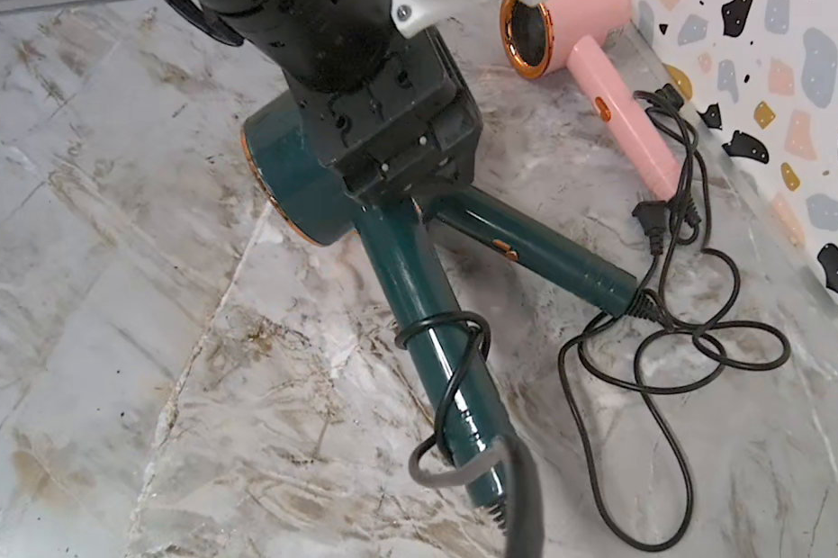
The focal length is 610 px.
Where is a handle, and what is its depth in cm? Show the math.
Pixel: (640, 140)
Endpoints: (574, 45), (674, 191)
Apparent size = √((674 − 574)² + (191 − 45)²) = 177 px
Real size ≈ 15.8 cm
Distance = focal length × real size ÷ apparent size = 610 × 15.8 ÷ 177 = 54.5 cm
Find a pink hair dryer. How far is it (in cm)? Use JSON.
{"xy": [555, 31], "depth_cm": 53.6}
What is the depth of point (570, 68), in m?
0.567
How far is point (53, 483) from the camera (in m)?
0.357
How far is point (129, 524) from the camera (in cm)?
35.6
